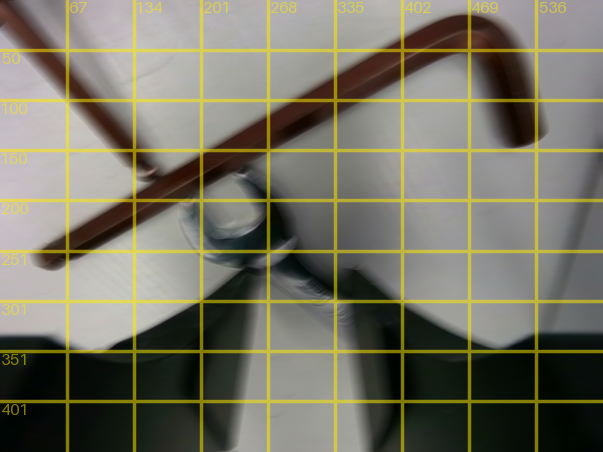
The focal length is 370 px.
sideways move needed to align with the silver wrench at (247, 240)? Left by 19 millimetres
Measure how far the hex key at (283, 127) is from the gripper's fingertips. About 62 millimetres
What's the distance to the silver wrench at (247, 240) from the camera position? About 136 millimetres
